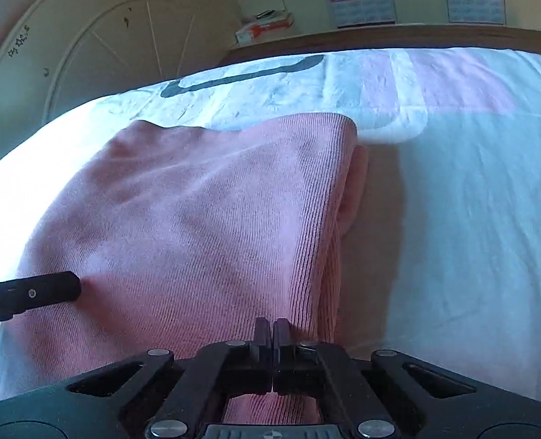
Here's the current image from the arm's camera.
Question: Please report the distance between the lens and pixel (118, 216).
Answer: 21.3 cm or so.

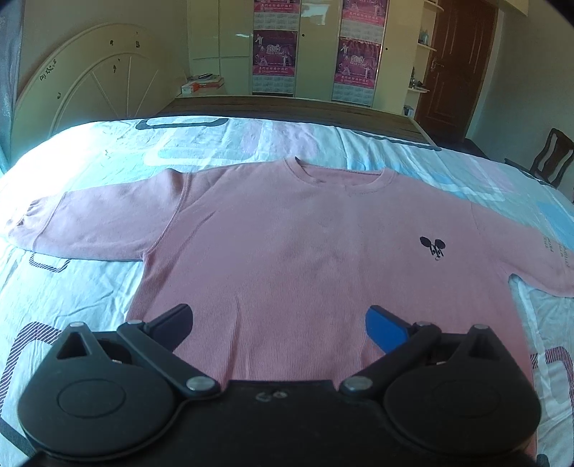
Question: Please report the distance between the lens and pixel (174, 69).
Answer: 171.9 cm or so.

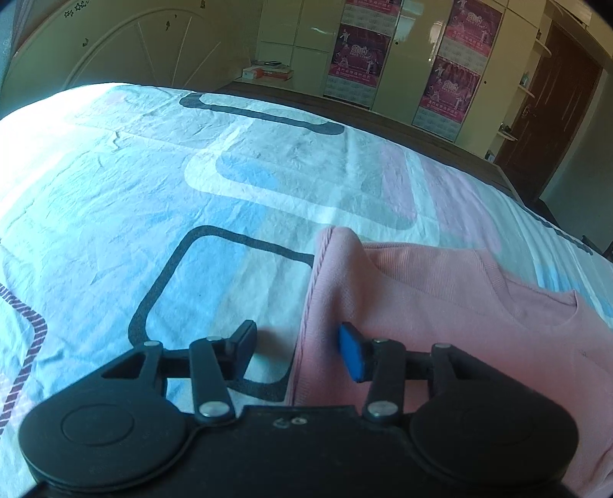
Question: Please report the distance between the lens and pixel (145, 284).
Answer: 16.5 cm or so.

